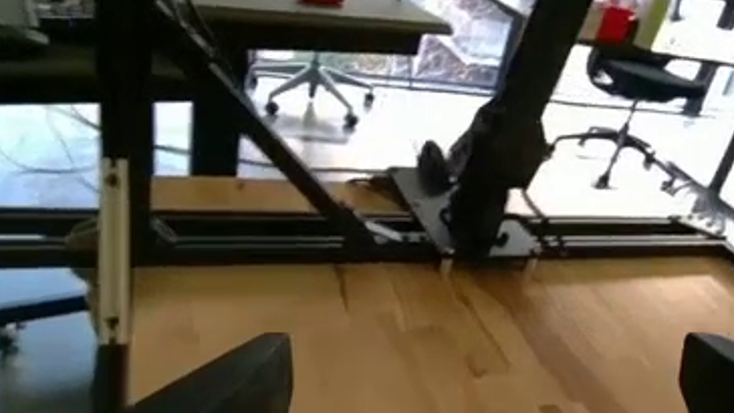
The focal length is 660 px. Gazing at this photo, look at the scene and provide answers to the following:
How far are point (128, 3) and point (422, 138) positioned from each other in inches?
116.27

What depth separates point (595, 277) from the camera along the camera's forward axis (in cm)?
73.4

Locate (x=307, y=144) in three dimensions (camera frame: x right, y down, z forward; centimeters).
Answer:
(-26.6, -28.9, 312.8)

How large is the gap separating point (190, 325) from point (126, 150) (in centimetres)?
15.5

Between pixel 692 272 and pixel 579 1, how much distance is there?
417mm

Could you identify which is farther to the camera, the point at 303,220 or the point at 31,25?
the point at 31,25

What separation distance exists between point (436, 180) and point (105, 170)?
0.40 meters

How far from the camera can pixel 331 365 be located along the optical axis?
1.778 feet

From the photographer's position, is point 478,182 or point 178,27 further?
point 478,182

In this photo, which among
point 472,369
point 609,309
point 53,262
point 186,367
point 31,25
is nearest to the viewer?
point 186,367

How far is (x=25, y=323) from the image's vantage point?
1.75 meters

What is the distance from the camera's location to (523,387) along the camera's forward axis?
1.796 ft

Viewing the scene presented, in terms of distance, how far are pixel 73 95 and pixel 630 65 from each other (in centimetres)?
252.8

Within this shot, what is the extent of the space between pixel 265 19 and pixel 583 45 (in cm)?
174.9

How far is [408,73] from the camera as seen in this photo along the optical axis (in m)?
3.97

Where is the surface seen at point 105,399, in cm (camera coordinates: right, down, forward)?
(-18.3, 13.8, 47.6)

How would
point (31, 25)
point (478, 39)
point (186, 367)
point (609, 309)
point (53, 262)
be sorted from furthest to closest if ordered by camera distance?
point (478, 39), point (31, 25), point (609, 309), point (53, 262), point (186, 367)

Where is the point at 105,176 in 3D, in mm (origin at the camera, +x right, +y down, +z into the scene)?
(-214, -24, 568)

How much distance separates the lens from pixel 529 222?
787 millimetres

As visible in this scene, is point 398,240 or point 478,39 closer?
point 398,240

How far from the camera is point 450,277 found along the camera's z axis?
0.69 meters

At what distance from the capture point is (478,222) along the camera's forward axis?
2.338 ft

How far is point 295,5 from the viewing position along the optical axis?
3.338 feet
